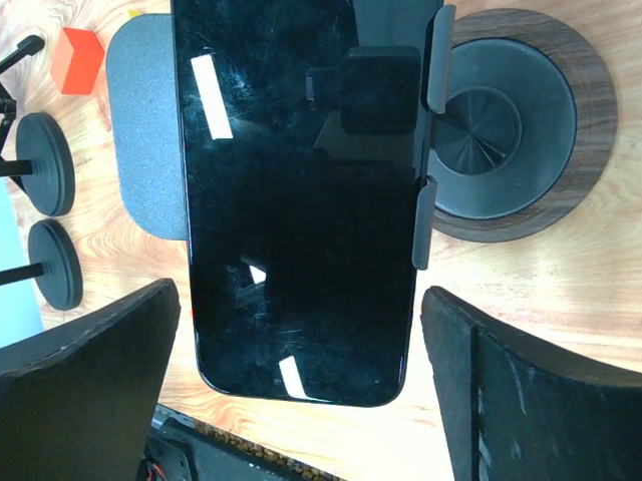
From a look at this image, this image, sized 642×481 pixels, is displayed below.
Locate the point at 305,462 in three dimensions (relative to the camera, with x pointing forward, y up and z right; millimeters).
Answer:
(305, -158, -11)

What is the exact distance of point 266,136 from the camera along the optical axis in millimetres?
109

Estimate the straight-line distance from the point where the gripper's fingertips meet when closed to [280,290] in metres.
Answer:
0.031

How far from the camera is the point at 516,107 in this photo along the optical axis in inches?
6.42

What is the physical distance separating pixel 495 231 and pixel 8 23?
21.73 inches

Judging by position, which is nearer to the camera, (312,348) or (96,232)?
(312,348)

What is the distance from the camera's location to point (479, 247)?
0.194 meters

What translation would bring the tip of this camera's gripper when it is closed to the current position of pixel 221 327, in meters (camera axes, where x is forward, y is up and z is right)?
(-0.026, -0.008, -0.021)

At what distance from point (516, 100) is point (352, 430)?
20.9 cm

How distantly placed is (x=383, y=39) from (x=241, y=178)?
0.049 m

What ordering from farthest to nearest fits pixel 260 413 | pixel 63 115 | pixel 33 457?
1. pixel 63 115
2. pixel 260 413
3. pixel 33 457

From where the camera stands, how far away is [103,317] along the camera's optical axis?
0.106 metres

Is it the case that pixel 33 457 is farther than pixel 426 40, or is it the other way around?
pixel 426 40

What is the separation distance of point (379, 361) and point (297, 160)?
6.1 centimetres

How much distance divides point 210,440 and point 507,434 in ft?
1.194

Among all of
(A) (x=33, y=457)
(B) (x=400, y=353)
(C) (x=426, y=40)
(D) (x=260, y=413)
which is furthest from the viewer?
(D) (x=260, y=413)

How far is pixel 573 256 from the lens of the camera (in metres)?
0.171

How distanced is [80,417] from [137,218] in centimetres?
6.1

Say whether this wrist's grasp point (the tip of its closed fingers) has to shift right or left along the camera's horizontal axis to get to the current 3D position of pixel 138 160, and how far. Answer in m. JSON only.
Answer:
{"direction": "left", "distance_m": 0.045}

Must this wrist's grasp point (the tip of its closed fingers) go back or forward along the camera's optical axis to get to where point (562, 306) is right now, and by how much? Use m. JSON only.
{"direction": "forward", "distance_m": 0.029}

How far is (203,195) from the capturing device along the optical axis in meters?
0.115

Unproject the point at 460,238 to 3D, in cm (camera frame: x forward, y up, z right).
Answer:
(19.5, 0.1, 6.3)

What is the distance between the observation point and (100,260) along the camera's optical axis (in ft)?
1.458

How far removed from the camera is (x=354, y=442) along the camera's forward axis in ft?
0.886

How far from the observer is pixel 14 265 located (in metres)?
0.626

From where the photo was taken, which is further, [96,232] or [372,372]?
[96,232]

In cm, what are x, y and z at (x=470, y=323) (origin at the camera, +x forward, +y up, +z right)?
(10.1, -1.9, 3.5)
